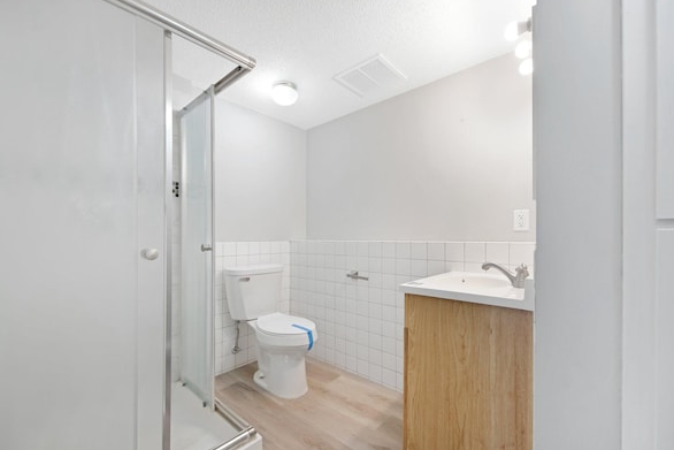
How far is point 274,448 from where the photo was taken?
128 cm

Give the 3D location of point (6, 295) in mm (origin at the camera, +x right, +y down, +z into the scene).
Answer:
(-915, 196, 715)

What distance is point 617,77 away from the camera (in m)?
0.34

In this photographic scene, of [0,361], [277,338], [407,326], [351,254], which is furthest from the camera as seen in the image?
[351,254]

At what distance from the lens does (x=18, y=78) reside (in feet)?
2.46

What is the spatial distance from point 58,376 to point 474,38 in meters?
2.24

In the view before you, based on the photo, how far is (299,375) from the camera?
1717 millimetres

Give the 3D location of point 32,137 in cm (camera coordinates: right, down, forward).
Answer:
(-88, -25, 76)

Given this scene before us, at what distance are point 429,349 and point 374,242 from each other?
1.01 m

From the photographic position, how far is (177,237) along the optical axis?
158 centimetres

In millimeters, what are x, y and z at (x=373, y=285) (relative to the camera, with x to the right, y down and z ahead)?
(261, 448, 1943)

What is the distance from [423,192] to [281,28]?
126cm

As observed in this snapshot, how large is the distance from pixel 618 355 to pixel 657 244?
0.14m

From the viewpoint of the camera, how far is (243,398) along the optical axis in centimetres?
166

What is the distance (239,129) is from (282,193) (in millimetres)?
625

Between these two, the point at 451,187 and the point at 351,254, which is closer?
the point at 451,187

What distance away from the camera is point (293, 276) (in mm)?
2417

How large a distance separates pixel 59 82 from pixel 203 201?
766 millimetres

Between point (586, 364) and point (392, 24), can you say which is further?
point (392, 24)

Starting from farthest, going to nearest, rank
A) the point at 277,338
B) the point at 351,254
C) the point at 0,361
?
the point at 351,254 → the point at 277,338 → the point at 0,361

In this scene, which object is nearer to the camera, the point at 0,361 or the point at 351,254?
the point at 0,361

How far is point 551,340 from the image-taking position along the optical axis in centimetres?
37

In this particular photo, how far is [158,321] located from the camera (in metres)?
0.96
